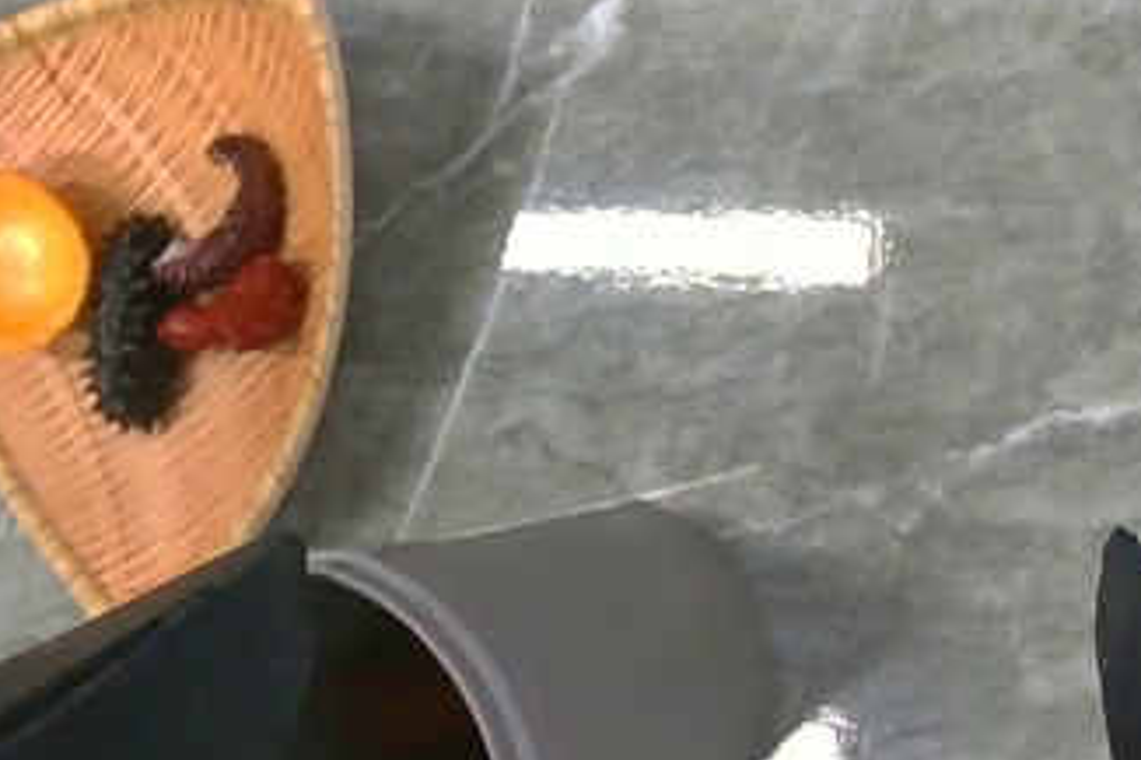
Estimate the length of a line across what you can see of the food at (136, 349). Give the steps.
True size ≈ 7.2 cm
Endpoints: (136, 215), (136, 429)
Size in pixels = 429 - 215 = 214 px
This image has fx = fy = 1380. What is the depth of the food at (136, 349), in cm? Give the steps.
Depth = focal length · true size / size in pixels = 1380 · 7.2 / 214 = 46.4 cm
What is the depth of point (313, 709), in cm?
35.1
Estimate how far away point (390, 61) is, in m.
0.45
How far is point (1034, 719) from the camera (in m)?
0.39
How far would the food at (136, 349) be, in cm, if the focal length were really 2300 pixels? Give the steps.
Depth = focal length · true size / size in pixels = 2300 · 7.2 / 214 = 77.4 cm
